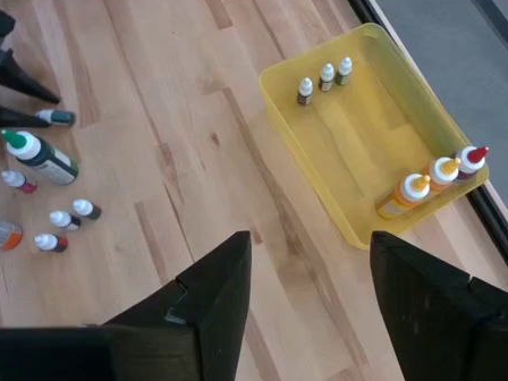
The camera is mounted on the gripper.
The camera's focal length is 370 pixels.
Prompt: Taking horizontal pixel position as a number rising toward the right, does the white cap located at (306, 84) score lower than the green-labelled bottle located at (34, 152)? Answer in JSON.
Response: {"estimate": "no"}

Prompt: If this image were rotated 180 degrees, on which side of the white cap located at (306, 84) would the green-labelled bottle located at (34, 152) be, left or right? Answer in JSON.
Response: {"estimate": "right"}

Prompt: Compared with panning left, does panning the camera right carry less or more chance of the translucent yellow tray located at (374, 127) blocking the middle of the view? Answer in JSON.
Response: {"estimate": "more"}

Prompt: To slide the translucent yellow tray located at (374, 127) to the horizontal centre of the photo, which way should it move, right or left? Answer in JSON.
Response: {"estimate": "left"}

